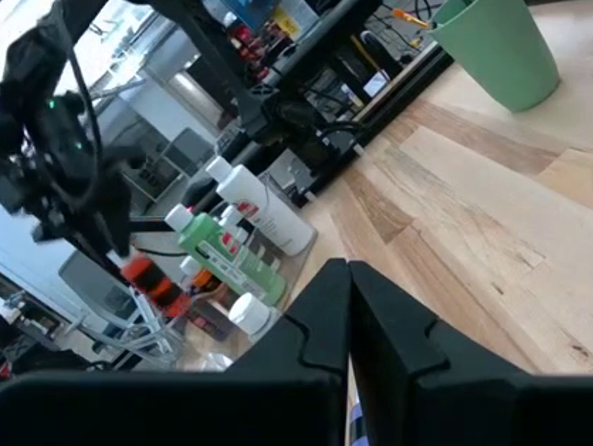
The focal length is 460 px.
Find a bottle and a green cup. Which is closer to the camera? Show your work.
Bottle: at (243, 189), depth ~ 59.0 cm
Green cup: at (485, 33), depth ~ 41.0 cm
Comparison: 41.0 < 59.0
Answer: green cup
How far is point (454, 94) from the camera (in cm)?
62.4
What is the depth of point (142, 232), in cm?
77.5
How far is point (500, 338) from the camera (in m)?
0.292
